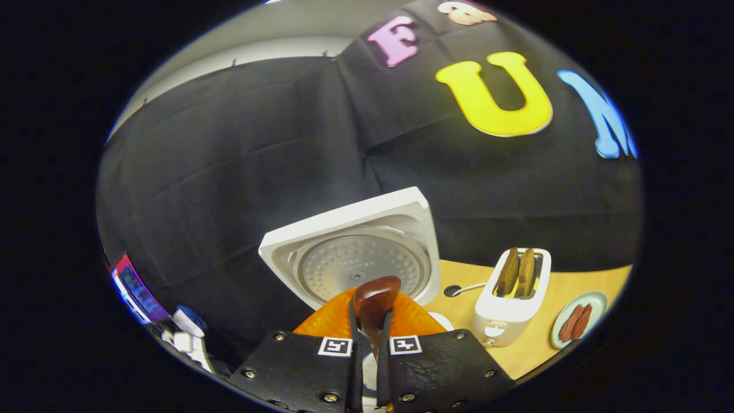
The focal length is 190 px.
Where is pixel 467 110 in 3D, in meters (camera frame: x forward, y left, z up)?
(0.389, -0.274, 0.315)

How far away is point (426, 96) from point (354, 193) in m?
0.482

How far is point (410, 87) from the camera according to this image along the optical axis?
0.447 meters

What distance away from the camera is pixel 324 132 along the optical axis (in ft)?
2.208

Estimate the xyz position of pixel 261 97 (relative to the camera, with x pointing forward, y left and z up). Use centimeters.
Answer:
(68.6, 57.9, 68.6)

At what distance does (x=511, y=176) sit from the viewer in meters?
0.381

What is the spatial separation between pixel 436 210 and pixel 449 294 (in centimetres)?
31.4

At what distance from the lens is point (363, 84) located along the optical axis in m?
0.525

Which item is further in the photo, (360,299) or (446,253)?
(446,253)

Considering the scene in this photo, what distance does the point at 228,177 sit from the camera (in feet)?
2.319

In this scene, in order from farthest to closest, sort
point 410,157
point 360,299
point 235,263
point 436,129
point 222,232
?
point 235,263
point 222,232
point 410,157
point 436,129
point 360,299

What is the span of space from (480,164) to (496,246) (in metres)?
0.286

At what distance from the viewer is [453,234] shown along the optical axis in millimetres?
574

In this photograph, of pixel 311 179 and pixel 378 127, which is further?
pixel 311 179

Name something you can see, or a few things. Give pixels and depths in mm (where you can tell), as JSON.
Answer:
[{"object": "small plate", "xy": [563, 316]}, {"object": "open lid", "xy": [358, 255]}, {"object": "white toaster", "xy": [510, 302], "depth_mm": 182}]

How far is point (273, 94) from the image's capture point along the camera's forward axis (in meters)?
0.694

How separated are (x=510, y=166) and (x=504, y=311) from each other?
0.402m

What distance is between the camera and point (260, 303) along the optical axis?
810 millimetres
